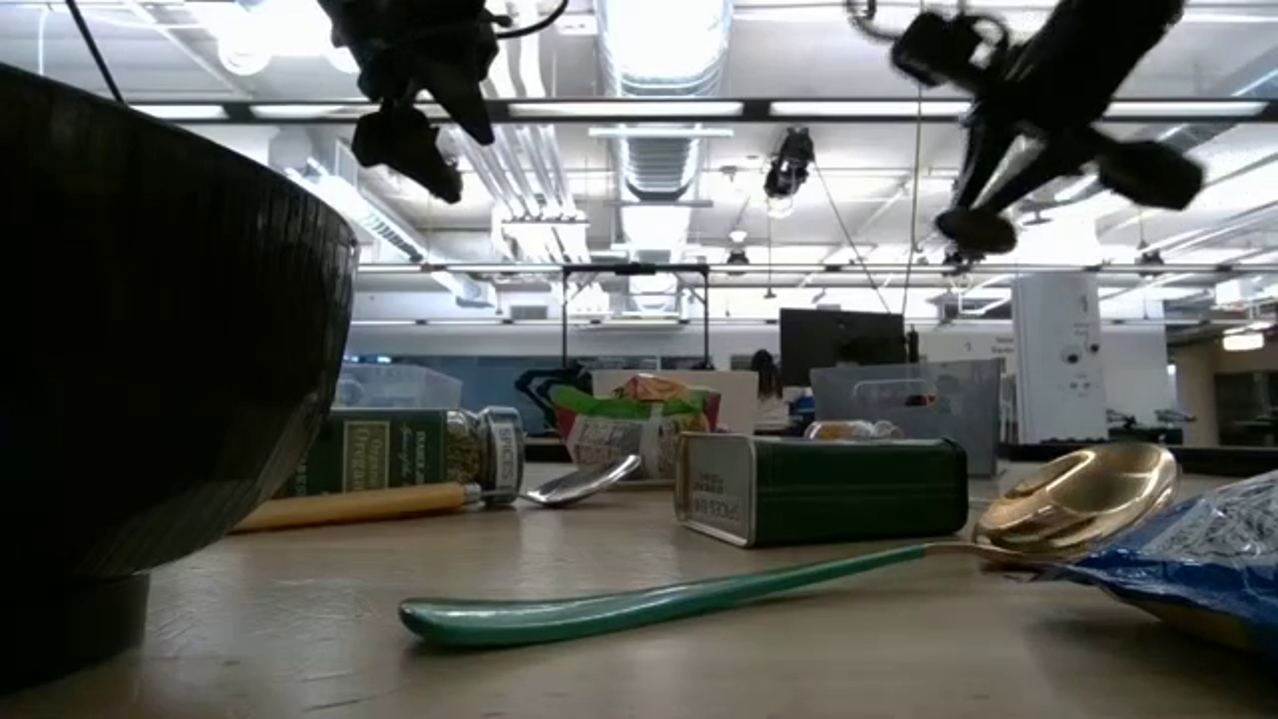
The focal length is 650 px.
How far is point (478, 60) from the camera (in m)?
0.528
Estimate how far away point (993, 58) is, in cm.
43.0
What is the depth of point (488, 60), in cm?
53.1
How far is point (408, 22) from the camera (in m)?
0.412
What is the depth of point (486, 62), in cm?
53.2
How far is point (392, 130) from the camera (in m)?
0.524
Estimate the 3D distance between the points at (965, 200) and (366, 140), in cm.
44.1
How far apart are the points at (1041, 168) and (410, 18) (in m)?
0.393
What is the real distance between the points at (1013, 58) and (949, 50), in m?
0.075
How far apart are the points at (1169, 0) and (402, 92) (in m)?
0.493
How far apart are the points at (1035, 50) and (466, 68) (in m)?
0.357
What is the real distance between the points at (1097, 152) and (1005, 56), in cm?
8.9
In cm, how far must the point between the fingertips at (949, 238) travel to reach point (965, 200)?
2.9
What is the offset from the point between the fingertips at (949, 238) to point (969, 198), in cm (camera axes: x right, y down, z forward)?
0.2, -2.1, -2.3
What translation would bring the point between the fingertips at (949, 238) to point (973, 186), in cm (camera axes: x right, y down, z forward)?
0.2, -2.7, -2.7
